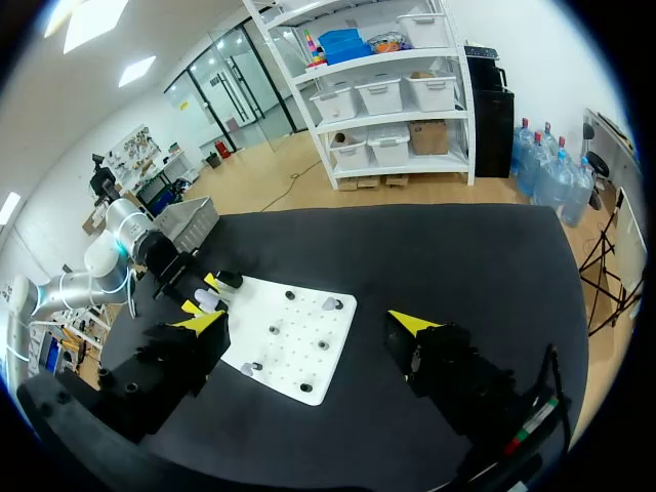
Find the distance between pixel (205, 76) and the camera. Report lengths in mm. Its depth is about 2887 mm.
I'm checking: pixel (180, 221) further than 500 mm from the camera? yep
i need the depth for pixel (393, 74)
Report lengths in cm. Somewhere near 117.9 cm.
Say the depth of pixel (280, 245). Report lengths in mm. Depth: 430 mm.
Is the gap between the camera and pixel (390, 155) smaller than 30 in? nope
